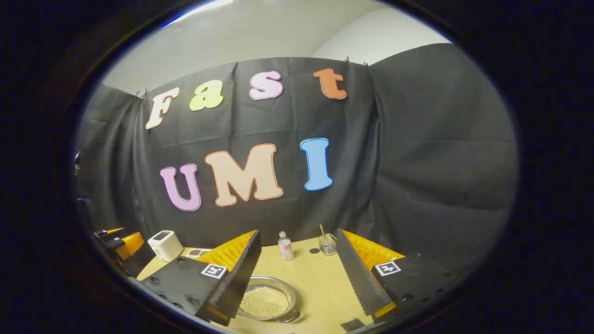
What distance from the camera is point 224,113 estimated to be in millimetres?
711

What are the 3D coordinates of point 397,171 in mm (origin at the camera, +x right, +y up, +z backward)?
(609, -5, -765)

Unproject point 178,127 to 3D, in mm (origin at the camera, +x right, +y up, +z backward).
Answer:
(-669, 273, -601)

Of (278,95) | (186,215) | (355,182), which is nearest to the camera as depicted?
(186,215)

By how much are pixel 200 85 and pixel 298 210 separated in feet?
3.638

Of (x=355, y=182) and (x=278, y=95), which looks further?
(x=355, y=182)

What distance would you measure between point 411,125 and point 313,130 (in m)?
0.603

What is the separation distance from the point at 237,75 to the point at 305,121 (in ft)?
1.893

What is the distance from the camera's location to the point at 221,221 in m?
0.708

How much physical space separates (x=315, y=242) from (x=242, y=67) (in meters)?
1.344

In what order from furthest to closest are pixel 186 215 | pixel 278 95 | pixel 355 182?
1. pixel 355 182
2. pixel 278 95
3. pixel 186 215

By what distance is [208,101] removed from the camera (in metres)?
0.665

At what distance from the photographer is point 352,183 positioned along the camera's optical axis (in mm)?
947

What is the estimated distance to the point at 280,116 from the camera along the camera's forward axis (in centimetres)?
81.5

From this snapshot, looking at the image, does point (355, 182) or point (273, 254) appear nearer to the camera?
point (273, 254)

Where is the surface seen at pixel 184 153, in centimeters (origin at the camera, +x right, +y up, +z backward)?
(-60.5, 10.6, -62.6)

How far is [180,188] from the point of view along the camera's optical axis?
0.615 metres

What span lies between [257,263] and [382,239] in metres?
0.848

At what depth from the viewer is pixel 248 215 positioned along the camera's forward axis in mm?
772

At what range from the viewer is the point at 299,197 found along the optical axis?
89.1 cm

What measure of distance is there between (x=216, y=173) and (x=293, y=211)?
515 mm

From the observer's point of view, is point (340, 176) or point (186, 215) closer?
point (186, 215)

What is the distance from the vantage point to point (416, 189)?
614 millimetres
